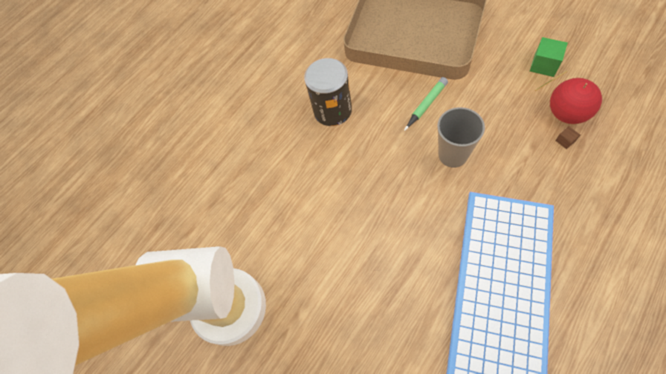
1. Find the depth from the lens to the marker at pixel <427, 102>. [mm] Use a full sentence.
From where the picture was taken, the marker at pixel <427, 102> is about 795 mm away.
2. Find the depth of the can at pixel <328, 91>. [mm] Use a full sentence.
From where the picture was taken, the can at pixel <328, 91> is about 717 mm away.
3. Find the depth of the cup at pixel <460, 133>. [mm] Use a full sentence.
From where the picture was taken, the cup at pixel <460, 133> is about 740 mm away.
